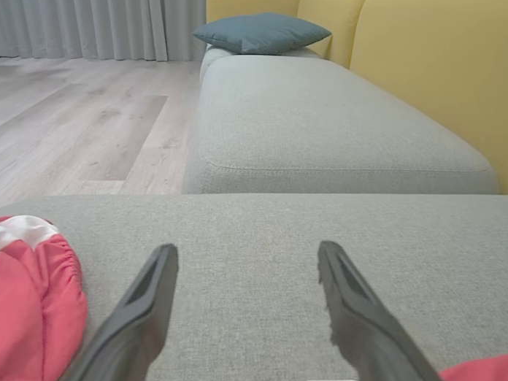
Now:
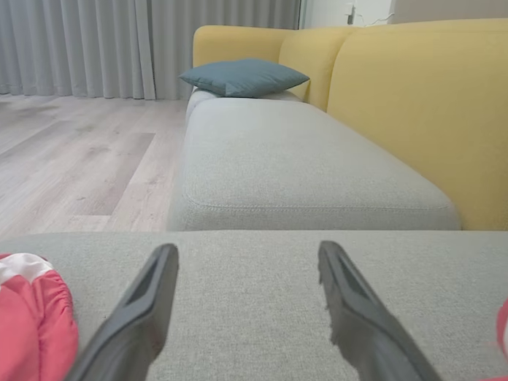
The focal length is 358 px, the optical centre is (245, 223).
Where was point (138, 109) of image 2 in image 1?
[150, 71]
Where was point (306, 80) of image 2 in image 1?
[327, 35]
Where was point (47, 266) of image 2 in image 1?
[52, 229]
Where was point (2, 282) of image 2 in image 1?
[0, 247]
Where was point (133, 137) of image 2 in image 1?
[145, 100]
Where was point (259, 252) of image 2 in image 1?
[286, 217]
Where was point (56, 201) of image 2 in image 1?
[69, 165]
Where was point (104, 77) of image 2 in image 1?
[114, 38]
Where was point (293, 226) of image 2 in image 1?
[318, 190]
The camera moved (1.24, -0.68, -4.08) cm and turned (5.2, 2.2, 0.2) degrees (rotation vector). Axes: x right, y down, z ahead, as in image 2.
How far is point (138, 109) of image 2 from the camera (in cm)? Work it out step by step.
Match in image 1: (150, 71)
Lens distortion: small
Corrected for the turn = (150, 71) rotated by (-5.2, -2.2, -0.2) degrees = (138, 107)
Parallax in y = 107 − 109 = -2 px, too small to triangulate
Depth by eye ≈ 306.1 cm
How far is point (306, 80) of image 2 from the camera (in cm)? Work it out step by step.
Match in image 1: (327, 35)
Lens distortion: small
Corrected for the turn = (327, 35) rotated by (-5.2, -2.2, -0.2) degrees = (309, 76)
Parallax in y = 76 − 80 = -4 px, too small to triangulate
Depth by eye ≈ 177.4 cm
